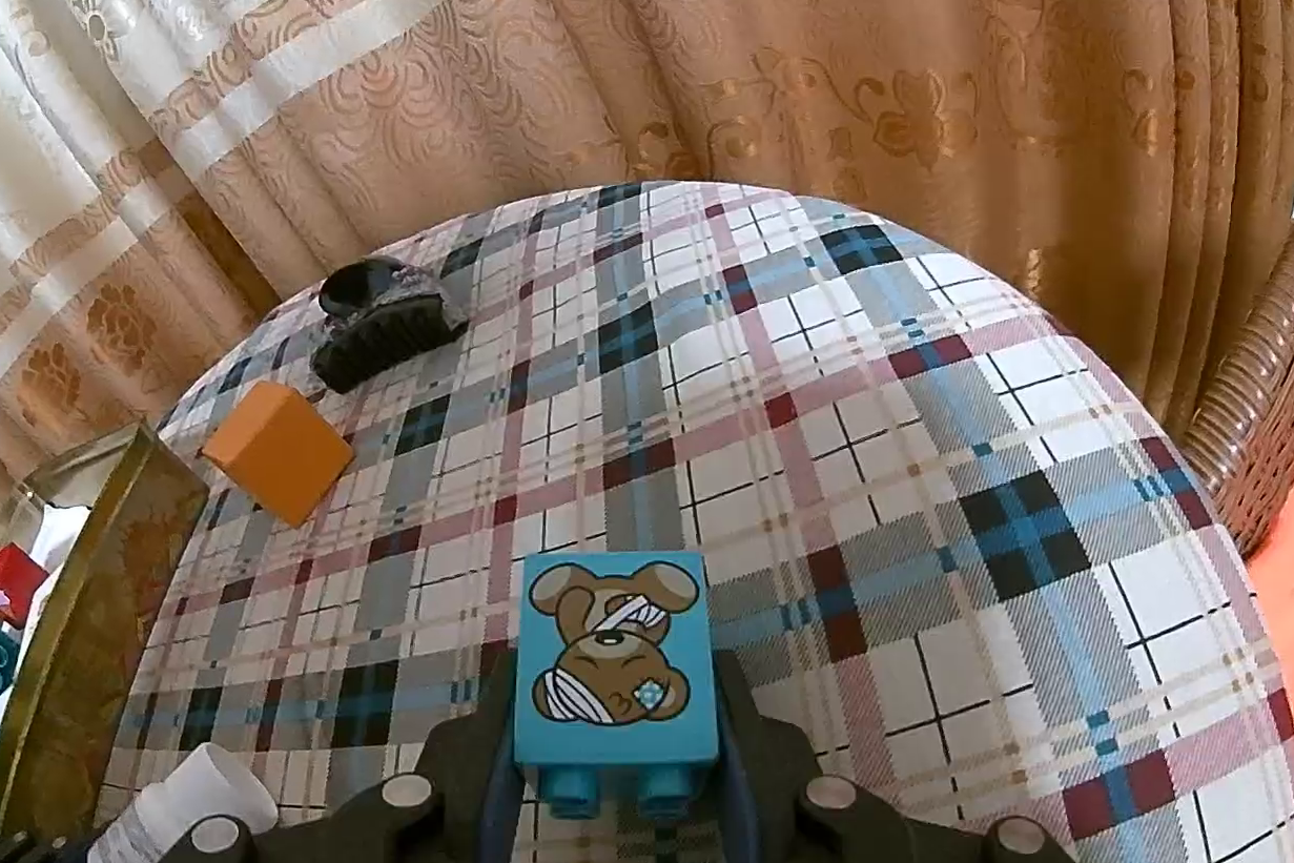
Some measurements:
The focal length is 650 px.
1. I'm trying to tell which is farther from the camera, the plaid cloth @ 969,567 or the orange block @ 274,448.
the orange block
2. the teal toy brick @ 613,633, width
32 millimeters
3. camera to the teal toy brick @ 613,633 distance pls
106 millimeters
